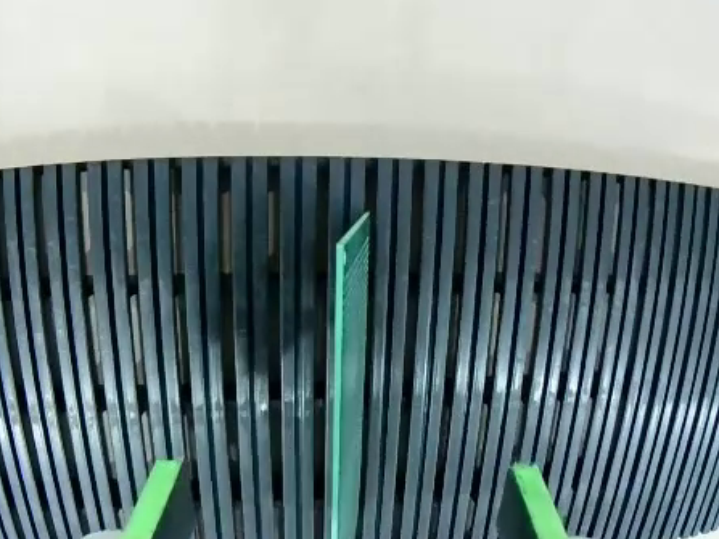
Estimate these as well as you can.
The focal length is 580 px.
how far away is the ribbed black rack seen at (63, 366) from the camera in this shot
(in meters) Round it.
~0.18 meters

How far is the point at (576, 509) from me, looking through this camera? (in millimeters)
~228 millimeters

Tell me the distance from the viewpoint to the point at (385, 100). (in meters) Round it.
~0.20 meters

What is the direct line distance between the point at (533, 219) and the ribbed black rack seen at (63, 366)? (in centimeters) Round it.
~17 centimeters

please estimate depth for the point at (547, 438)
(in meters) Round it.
~0.22 meters

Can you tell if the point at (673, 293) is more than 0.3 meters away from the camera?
no

